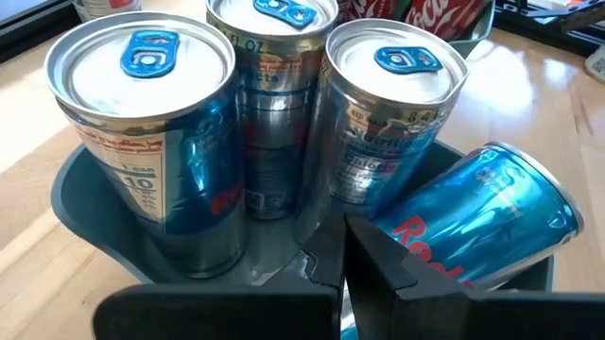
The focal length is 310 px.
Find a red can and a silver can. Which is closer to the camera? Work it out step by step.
Red can: at (444, 17), depth ≈ 26.2 cm
Silver can: at (393, 70), depth ≈ 10.5 cm
Depths: 10.5 < 26.2
Closer: silver can
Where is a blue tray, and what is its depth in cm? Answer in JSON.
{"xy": [91, 211], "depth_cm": 13.8}
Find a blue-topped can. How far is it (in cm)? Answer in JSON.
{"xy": [488, 220], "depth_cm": 12.3}
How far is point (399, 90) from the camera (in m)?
0.101
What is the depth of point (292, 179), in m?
0.180
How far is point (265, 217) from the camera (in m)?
0.207
